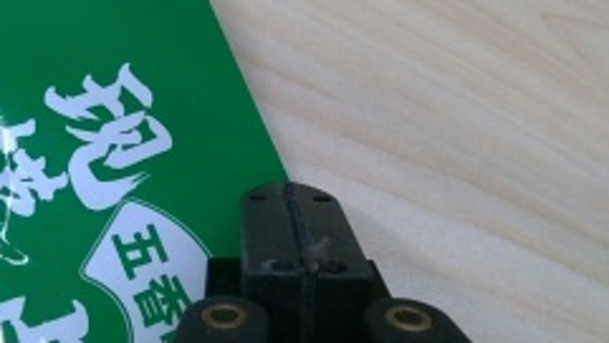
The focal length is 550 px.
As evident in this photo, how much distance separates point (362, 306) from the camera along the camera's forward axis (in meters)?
0.075

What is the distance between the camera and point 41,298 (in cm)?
8.4

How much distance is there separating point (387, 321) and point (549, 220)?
3.28 inches

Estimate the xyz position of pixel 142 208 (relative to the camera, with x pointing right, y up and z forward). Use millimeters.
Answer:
(-28, -6, 92)

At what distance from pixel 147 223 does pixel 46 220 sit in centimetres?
1.7

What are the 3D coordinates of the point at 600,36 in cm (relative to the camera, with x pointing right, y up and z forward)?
(8.0, 3.7, 16.3)

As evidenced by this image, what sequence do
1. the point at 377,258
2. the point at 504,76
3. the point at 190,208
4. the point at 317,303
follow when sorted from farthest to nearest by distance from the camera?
the point at 504,76 > the point at 377,258 > the point at 190,208 > the point at 317,303

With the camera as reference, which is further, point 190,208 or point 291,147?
point 291,147

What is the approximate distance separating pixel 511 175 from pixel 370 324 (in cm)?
8.4

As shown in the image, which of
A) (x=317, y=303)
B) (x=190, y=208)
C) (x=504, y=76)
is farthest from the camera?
(x=504, y=76)

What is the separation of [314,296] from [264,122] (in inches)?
2.55

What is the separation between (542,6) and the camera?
162 millimetres

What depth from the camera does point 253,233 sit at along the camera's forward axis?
82 mm

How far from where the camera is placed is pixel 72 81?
9.7 cm

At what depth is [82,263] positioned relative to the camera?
0.087 metres

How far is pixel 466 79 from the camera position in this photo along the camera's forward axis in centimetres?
14.7

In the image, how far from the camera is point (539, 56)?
0.156m

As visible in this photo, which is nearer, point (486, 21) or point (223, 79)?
point (223, 79)

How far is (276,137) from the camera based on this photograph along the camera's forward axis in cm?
13.0

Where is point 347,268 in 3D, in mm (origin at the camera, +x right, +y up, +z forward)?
(6, -13, 76)
